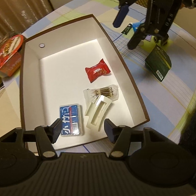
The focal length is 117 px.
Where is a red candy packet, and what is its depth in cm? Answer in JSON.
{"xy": [98, 70], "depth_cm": 32.3}
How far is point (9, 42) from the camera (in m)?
0.38
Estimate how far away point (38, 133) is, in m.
0.08
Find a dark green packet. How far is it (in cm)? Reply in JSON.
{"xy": [158, 63], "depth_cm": 29.9}
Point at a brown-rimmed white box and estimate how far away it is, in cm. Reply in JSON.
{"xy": [131, 80], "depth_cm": 20.9}
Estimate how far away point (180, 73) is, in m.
0.29
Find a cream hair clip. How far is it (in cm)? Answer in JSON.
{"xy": [98, 112], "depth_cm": 27.6}
